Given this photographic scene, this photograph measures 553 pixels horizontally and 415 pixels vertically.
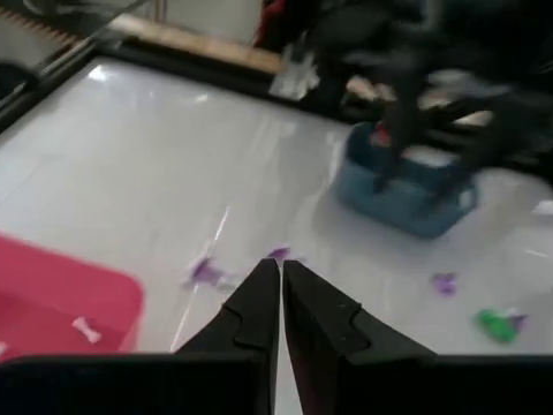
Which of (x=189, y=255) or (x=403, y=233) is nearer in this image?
(x=189, y=255)

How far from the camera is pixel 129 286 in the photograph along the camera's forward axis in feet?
0.808

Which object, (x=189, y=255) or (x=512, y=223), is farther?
(x=512, y=223)

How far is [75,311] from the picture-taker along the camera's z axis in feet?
0.918

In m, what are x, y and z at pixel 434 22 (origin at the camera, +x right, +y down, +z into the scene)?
(0.091, -0.107, 0.222)

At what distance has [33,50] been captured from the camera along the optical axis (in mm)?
2113

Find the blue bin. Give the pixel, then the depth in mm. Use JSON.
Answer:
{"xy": [406, 197], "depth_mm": 406}

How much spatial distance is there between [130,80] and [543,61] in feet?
1.632

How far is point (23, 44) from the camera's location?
2130 millimetres

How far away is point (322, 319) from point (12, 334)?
28.9 centimetres

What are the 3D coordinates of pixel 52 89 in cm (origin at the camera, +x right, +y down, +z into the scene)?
(-29.8, -15.7, 47.2)

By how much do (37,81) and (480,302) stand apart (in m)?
0.576

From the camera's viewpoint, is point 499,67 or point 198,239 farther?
point 198,239

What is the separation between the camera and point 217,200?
0.408 m

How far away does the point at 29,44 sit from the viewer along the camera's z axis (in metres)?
2.143

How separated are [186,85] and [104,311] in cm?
38.7

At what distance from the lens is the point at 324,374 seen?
0.069m

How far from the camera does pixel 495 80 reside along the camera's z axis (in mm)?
212
